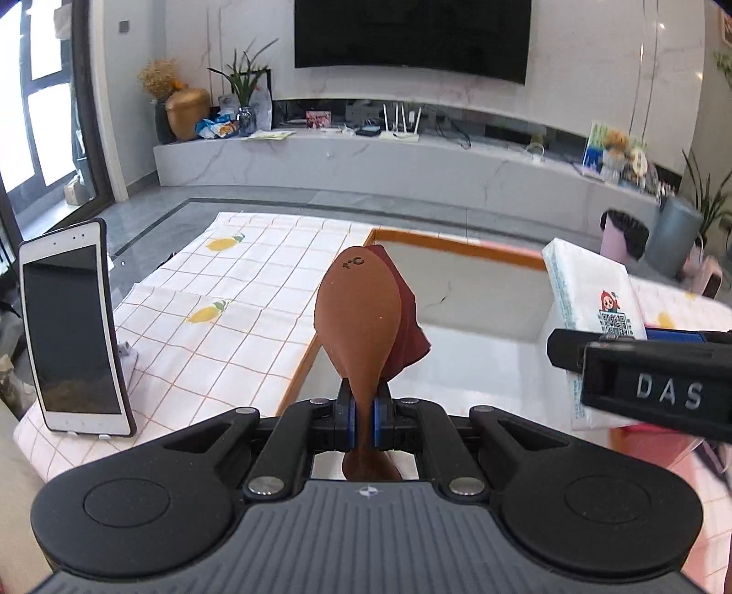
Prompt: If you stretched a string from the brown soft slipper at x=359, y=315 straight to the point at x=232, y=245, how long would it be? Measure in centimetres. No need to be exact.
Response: 46 cm

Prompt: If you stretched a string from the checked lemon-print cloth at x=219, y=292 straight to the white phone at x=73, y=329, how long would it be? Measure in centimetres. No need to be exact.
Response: 22 cm

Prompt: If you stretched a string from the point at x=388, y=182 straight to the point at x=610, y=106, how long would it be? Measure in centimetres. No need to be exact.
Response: 134 cm

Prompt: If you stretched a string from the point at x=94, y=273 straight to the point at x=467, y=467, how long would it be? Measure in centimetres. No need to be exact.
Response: 31 cm

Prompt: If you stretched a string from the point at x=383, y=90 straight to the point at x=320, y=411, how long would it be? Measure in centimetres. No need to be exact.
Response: 188 cm

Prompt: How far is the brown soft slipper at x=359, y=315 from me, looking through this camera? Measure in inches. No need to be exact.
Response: 6 in

